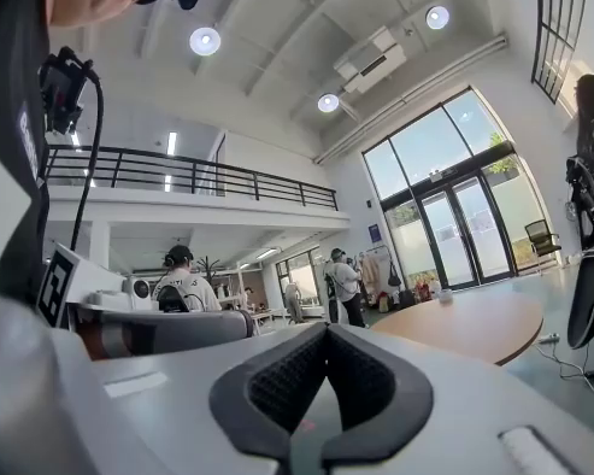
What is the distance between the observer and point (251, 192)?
3850mm

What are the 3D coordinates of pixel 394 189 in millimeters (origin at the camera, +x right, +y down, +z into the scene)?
(2442, -1222, 4089)

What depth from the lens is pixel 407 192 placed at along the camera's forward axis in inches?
149.31

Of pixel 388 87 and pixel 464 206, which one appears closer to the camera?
pixel 464 206

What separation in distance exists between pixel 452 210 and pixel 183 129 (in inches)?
269.07

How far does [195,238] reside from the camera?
355.6 centimetres

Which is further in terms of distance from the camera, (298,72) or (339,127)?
(339,127)

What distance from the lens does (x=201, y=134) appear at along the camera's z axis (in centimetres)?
443.8

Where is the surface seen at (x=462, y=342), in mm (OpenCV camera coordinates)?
(659, 452, 502)

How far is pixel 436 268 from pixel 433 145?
9.592 ft

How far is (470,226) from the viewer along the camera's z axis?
2.75m

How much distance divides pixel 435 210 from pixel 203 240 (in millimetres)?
5207

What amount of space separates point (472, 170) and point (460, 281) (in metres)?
2.44

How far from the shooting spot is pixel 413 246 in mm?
3730

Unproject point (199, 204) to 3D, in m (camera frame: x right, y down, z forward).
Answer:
(-1.587, -0.521, 2.837)

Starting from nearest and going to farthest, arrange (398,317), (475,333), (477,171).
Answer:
(475,333), (398,317), (477,171)

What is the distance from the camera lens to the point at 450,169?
9.758ft

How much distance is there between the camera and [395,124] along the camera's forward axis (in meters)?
3.77

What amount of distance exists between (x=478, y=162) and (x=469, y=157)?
0.24 m

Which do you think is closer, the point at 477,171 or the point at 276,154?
the point at 477,171

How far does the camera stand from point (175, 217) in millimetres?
2660

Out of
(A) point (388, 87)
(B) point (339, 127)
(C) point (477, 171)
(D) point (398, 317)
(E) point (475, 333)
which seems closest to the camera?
(E) point (475, 333)

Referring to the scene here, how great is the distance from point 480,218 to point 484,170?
1051mm
